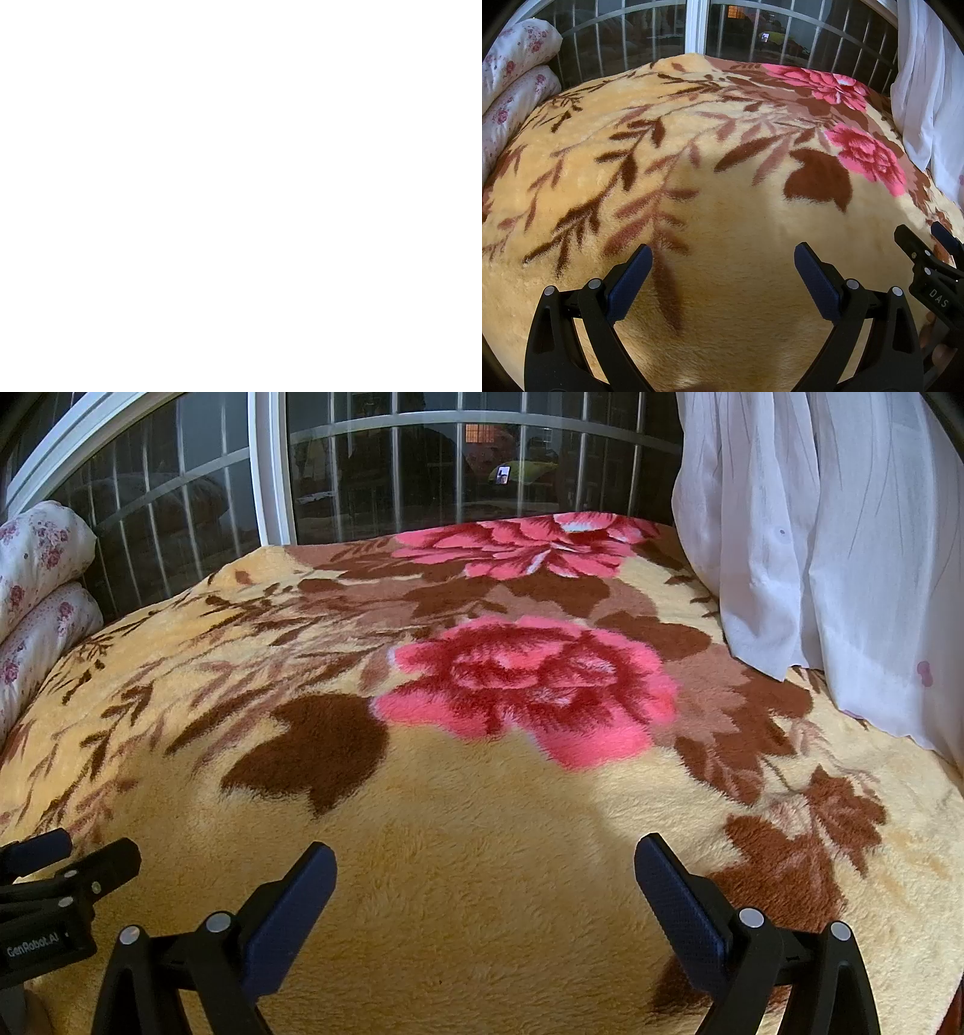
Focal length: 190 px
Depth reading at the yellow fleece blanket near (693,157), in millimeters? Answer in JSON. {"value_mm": 187}
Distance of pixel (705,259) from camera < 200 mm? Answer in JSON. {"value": true}
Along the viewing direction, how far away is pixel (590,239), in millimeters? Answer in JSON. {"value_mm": 120}
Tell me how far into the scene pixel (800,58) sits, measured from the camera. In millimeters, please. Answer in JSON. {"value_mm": 491}
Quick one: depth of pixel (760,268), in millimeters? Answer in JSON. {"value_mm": 124}
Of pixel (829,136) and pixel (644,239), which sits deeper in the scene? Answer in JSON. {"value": "pixel (829,136)"}
